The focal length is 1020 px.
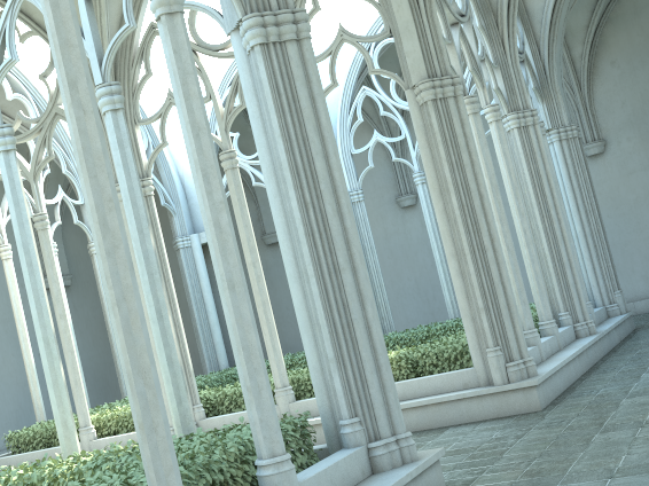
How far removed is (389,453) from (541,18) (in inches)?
537

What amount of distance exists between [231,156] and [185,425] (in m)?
5.64

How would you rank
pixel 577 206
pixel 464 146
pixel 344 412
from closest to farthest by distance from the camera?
pixel 344 412
pixel 464 146
pixel 577 206

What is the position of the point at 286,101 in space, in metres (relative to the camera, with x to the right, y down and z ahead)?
(-0.31, -1.12, 8.06)

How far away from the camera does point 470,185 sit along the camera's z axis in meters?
12.3

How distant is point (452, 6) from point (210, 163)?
30.0ft

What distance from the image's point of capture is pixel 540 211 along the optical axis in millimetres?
16491

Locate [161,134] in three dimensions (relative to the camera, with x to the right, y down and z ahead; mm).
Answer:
(-2295, -1524, 14165)

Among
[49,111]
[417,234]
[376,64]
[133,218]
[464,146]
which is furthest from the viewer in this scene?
[417,234]

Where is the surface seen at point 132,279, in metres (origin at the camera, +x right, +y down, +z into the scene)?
(-1.05, 0.20, 5.50)

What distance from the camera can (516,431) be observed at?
35.2 feet

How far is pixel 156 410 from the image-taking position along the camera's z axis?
5.43 metres

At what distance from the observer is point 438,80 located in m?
12.4

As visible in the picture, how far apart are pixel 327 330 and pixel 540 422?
4019 millimetres

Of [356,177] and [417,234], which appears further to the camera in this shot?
[417,234]

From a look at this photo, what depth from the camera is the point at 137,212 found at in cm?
887

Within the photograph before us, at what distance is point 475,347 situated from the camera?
1239cm

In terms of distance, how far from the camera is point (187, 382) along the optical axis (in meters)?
14.0

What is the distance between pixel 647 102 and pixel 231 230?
19.1 metres

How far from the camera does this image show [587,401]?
11764mm

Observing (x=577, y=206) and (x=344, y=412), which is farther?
(x=577, y=206)

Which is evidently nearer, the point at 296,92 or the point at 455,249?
the point at 296,92

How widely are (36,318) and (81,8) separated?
2.87 meters
